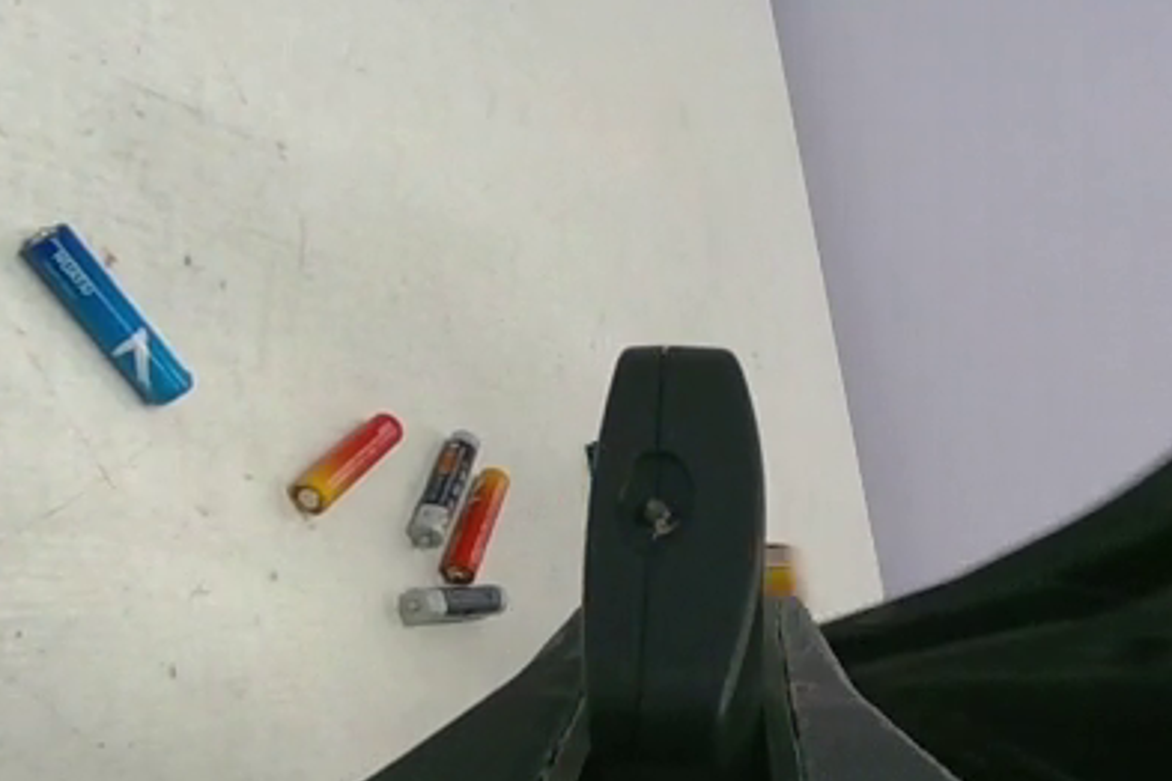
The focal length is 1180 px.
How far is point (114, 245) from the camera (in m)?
0.266
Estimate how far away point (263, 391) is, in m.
0.301
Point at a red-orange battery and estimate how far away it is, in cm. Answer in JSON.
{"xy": [466, 546], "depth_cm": 35.9}
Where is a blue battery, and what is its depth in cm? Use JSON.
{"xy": [55, 254], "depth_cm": 24.3}
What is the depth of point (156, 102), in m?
0.287
